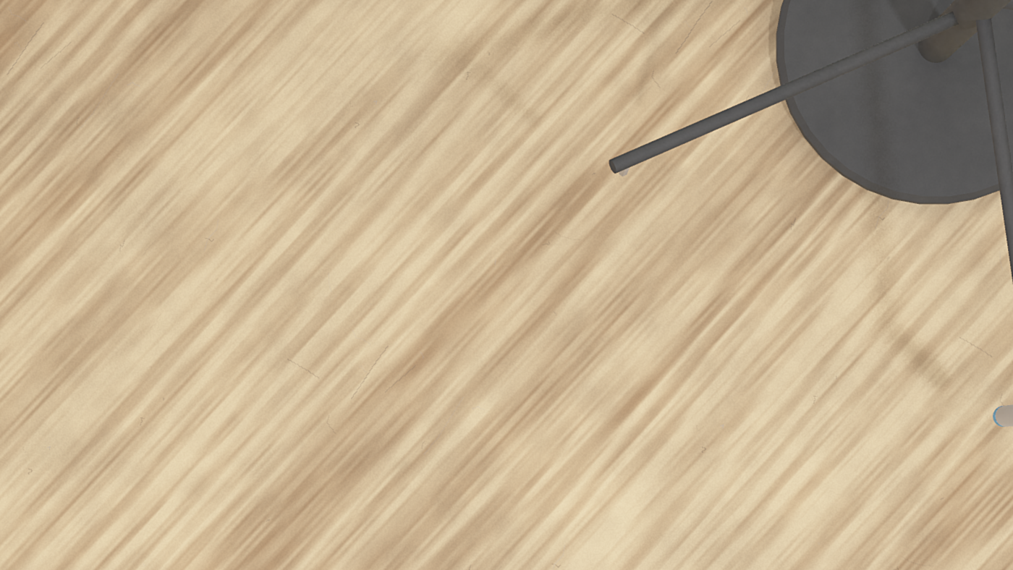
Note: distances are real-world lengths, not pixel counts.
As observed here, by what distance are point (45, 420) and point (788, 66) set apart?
0.395m

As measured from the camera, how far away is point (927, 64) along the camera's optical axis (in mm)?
1515

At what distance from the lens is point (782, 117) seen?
60.14 inches

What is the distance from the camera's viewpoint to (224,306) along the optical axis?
1523 millimetres

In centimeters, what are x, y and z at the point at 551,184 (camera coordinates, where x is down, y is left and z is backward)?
(-4.9, -2.2, -152.6)

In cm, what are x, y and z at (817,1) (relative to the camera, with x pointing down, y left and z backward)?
(-13.6, -14.9, -151.7)

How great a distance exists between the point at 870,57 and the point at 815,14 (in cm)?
13.8

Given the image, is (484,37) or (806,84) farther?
(484,37)

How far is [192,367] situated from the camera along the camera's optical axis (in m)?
1.521

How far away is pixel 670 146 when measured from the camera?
135.3 centimetres

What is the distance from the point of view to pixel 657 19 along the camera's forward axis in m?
1.530

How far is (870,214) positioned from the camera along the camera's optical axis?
152.5 centimetres

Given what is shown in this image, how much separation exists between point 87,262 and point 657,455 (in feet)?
0.952

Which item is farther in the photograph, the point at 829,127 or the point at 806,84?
the point at 829,127

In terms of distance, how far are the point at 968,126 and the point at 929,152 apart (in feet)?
0.074

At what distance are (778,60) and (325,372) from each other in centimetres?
26.5

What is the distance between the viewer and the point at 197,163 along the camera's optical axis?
152.7 cm

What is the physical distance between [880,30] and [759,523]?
244mm

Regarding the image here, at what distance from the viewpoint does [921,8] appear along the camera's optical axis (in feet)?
4.975

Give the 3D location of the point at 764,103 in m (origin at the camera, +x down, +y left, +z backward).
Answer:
(-0.079, -0.112, -1.366)
